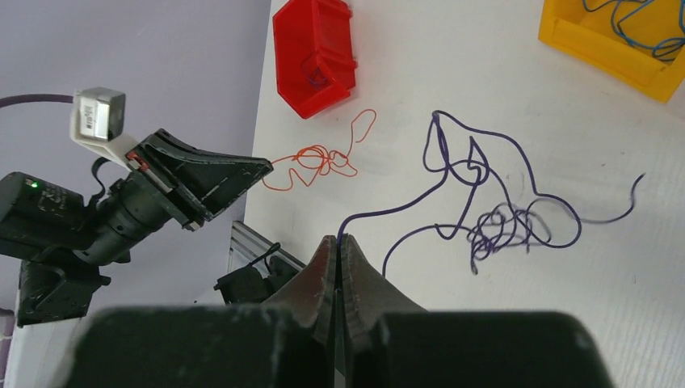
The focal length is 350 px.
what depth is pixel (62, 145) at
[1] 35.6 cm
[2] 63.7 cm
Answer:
[2] 63.7 cm
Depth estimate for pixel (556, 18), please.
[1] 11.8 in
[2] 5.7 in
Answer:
[1] 11.8 in
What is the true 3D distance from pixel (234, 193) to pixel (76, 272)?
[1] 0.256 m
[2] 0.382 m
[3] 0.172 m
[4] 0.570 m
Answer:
[3] 0.172 m
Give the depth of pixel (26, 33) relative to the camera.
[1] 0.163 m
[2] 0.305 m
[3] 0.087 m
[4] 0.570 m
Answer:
[4] 0.570 m
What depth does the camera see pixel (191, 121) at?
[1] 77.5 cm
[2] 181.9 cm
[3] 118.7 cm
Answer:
[1] 77.5 cm
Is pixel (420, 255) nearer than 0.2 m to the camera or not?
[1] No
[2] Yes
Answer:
[1] No
